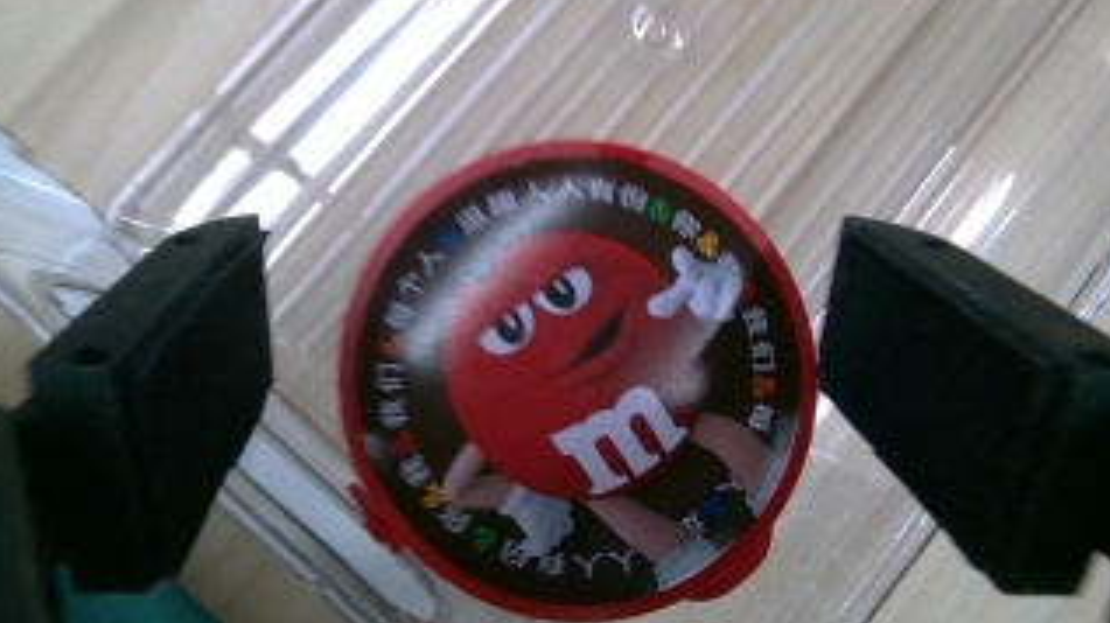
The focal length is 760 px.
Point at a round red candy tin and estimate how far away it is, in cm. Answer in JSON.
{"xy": [579, 358], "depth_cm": 8.6}
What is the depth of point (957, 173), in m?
0.187
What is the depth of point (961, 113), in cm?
18.9
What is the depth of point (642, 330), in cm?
8.7
